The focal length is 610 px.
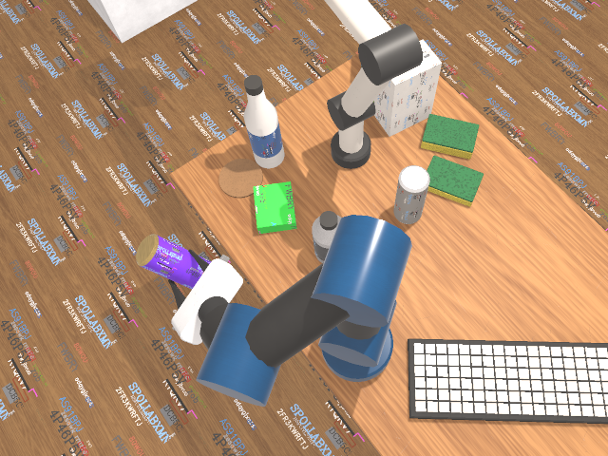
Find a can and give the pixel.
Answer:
[411, 194]

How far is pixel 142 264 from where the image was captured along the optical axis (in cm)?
92.0

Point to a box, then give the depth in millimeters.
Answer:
[275,207], 1138 millimeters

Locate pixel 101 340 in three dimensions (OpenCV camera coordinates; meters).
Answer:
(-0.620, 0.344, 1.892)

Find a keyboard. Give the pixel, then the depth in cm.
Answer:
(542, 382), 98.8 cm

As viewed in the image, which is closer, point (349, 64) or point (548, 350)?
point (548, 350)

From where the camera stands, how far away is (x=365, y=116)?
1.062 metres

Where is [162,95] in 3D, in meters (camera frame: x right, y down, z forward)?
(-0.518, -0.488, 2.266)

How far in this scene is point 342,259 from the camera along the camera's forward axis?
0.676 meters

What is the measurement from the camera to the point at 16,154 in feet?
7.213

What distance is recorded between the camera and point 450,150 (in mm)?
1177

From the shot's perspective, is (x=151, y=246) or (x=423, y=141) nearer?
(x=151, y=246)

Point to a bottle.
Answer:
(262, 125)

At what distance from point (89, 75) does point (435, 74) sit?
5.357ft

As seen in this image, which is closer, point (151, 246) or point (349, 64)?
point (151, 246)

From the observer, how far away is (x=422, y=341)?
3.380 feet

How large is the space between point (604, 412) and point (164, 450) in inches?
48.13

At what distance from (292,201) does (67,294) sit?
112.7cm

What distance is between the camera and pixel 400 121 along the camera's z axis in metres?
1.186

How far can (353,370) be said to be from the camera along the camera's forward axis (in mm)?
997

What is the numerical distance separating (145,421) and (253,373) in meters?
1.195
